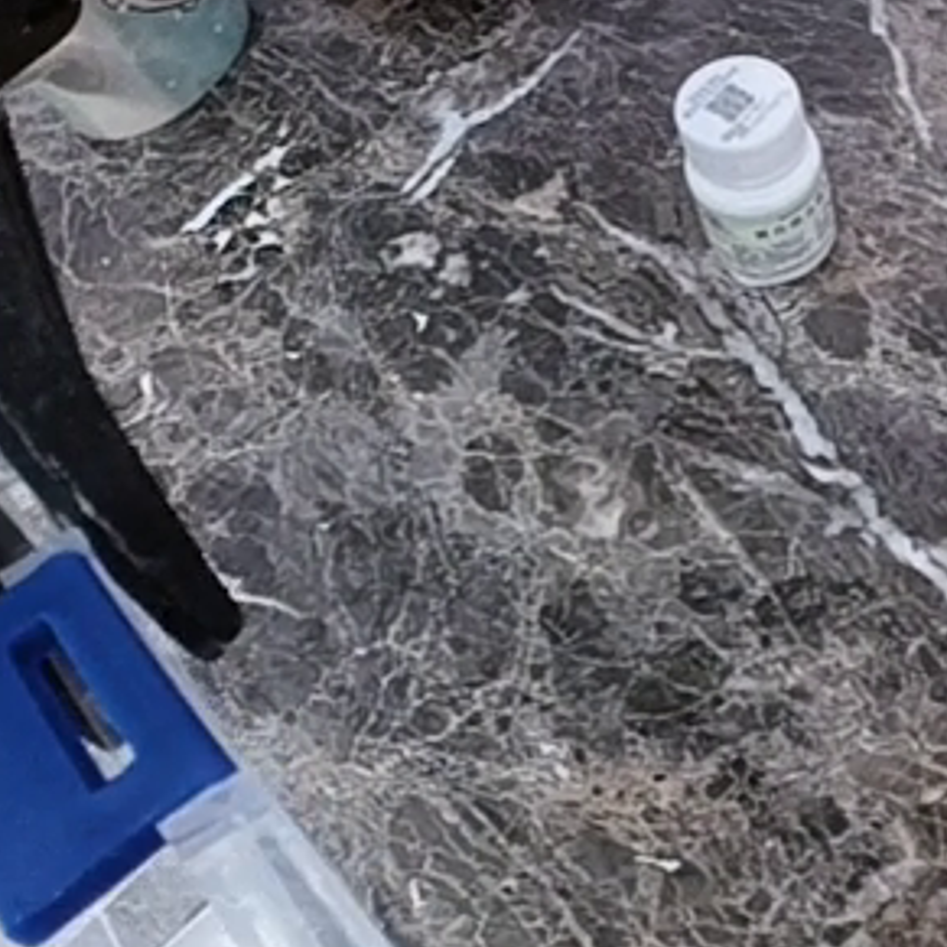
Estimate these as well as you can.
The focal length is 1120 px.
To set a cup down as far from the white-capped bottle at pixel (753,154) as possible, which side of the image should it go on, right or left?
A: left
B: right
A
Cropping steadily from the left border, which object starts losing pixels first: the white-capped bottle at pixel (753,154) or the blue latch?
A: the blue latch
B: the white-capped bottle
A
Does the blue latch fail to be nearer the camera than the white-capped bottle at pixel (753,154)?
A: yes
B: no
B
Which half, top or bottom, does the blue latch occupy after the frame is given a three-quarter turn clockwise?
A: bottom
B: top
A
